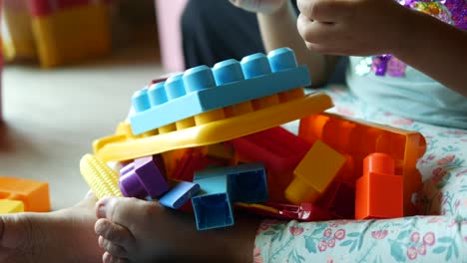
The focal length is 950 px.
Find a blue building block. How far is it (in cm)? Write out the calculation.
Position in the image: (216, 88)
Edge pixels: (130, 118), (303, 66)
Size in pixels = sqrt((303 - 130)^2 + (118 - 66)^2) = 181 px
Real size ≈ 12.9 cm
Depth = focal length * real size / size in pixels = 950 * 12.9 / 181 = 67.7 cm
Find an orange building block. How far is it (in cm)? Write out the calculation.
Position in the image: (367, 144)
Edge pixels: (304, 118), (420, 175)
Size in pixels = sqrt((420 - 304)^2 + (175 - 118)^2) = 129 px
Real size ≈ 9.7 cm
Depth = focal length * real size / size in pixels = 950 * 9.7 / 129 = 71.4 cm
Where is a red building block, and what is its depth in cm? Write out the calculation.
Position in the image: (379, 189)
Edge pixels: (378, 218), (380, 153)
Size in pixels = sqrt((380 - 378)^2 + (218 - 153)^2) = 65 px
Real size ≈ 4.4 cm
Depth = focal length * real size / size in pixels = 950 * 4.4 / 65 = 64.3 cm
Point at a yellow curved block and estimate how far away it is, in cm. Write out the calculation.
Position in the image: (211, 131)
Edge pixels: (97, 154), (330, 103)
Size in pixels = sqrt((330 - 97)^2 + (154 - 103)^2) = 239 px
Real size ≈ 17.0 cm
Depth = focal length * real size / size in pixels = 950 * 17.0 / 239 = 67.6 cm
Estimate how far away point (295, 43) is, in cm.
84.0
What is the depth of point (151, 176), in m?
0.681
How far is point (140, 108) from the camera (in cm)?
72.2
